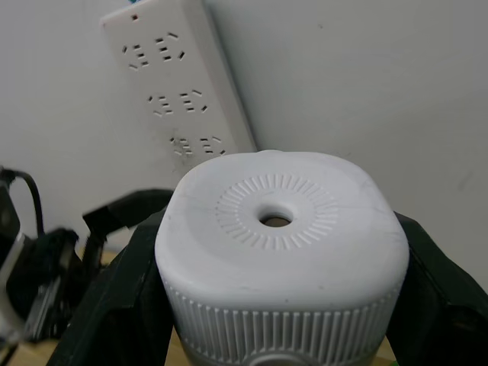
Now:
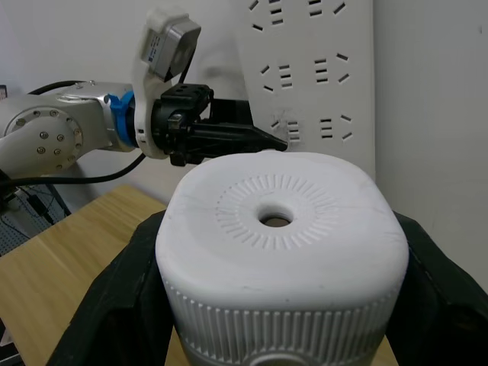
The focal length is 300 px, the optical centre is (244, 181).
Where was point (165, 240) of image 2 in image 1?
on the gripper
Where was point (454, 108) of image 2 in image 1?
[328, 91]
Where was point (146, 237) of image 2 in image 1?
on the gripper
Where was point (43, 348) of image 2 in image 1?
out of view
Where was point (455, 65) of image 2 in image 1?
[312, 54]
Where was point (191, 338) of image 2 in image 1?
on the gripper
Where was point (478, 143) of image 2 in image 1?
[359, 116]
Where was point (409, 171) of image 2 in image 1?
hidden
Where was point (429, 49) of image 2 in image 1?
[287, 46]
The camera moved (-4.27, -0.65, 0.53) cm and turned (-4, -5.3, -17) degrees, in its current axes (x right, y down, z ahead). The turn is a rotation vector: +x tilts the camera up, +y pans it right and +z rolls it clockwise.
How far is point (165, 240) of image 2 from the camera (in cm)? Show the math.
Same point in image 1: it moves with the camera, so can't triangulate
Depth ~ 6.5 cm
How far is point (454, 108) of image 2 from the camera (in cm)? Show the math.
Same point in image 1: (328, 91)
Lens distortion: small
With the camera's turn undone = (328, 91) rotated by (4, 5.3, 17) degrees = (388, 99)
Shift in x = 388 - 454 = -66 px
Pixels from centre = 388 - 244 = 144 px
Depth = (focal length * move right - pixels from centre * move ahead) / shift = (300 * (-4.27) - 144 * 0.53) / (-66) = (-1281 - 76.32) / (-66) = -1357.32 / (-66) = 20.6 cm
